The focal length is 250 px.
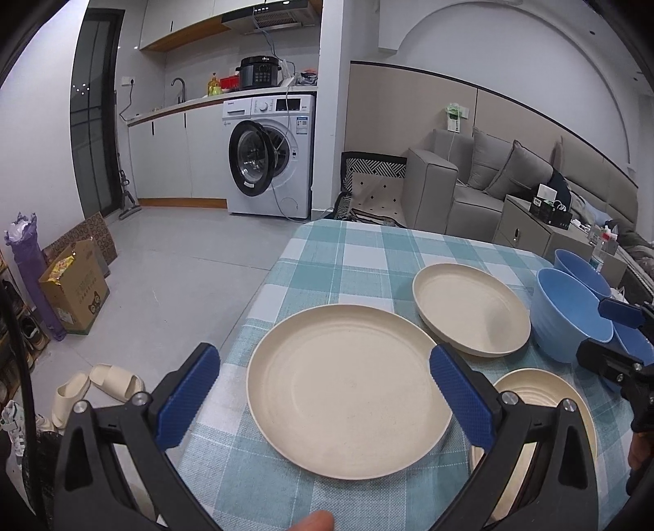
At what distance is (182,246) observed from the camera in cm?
137.8

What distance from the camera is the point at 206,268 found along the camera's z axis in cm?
121.1

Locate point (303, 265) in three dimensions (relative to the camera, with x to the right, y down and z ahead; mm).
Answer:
(-36, -10, 415)

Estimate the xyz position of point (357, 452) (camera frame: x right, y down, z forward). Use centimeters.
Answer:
(2.8, 15.7, 17.5)

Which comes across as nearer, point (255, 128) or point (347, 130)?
point (255, 128)

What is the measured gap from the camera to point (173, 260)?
1.25 m

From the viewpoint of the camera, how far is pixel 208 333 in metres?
0.86

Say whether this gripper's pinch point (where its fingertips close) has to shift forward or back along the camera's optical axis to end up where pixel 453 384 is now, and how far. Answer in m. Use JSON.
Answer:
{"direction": "back", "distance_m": 0.045}

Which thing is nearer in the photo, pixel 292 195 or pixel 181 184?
pixel 292 195

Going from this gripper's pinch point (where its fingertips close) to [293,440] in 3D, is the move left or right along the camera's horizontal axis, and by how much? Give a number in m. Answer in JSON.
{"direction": "left", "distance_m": 0.027}

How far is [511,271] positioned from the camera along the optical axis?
439 mm

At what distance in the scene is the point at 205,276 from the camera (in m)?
1.16

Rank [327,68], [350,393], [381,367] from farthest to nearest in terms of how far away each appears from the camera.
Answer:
1. [327,68]
2. [381,367]
3. [350,393]

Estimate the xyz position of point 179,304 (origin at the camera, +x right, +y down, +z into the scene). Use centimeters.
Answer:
(-64.6, 14.8, 97.2)

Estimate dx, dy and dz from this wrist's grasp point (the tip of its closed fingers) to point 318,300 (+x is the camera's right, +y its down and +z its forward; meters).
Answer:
(-0.009, 0.005, 0.215)

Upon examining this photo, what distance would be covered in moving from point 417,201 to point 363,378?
1304mm

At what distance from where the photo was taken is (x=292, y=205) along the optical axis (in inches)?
64.34

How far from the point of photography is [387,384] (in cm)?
23.6

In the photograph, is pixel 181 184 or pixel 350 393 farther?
pixel 181 184

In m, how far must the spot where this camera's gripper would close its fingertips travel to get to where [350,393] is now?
0.13

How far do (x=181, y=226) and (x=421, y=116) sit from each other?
2.02m

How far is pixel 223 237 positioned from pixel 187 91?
5.852 ft

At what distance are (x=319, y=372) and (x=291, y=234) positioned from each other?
1.35 metres

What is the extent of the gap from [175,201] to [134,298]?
1.28 metres

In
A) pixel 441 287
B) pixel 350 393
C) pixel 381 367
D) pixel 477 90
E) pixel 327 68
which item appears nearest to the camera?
pixel 350 393

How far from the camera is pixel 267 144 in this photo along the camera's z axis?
47.49 inches

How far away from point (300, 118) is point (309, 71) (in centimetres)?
56.1
